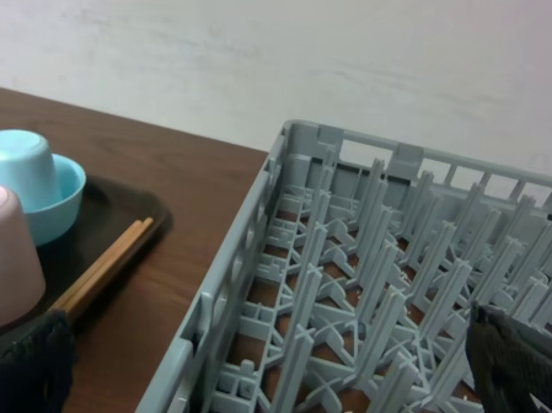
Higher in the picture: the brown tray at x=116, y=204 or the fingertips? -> The brown tray at x=116, y=204.
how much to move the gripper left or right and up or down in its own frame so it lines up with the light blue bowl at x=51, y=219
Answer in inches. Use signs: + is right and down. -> (-7.1, 3.4)
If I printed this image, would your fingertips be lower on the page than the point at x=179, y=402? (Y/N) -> N.
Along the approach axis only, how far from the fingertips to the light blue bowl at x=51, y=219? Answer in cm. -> 22.6
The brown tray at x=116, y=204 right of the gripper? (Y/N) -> N.
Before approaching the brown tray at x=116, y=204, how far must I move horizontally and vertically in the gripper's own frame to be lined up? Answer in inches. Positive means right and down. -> (-6.3, 4.5)
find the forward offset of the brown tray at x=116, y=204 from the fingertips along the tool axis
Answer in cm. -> 31.5
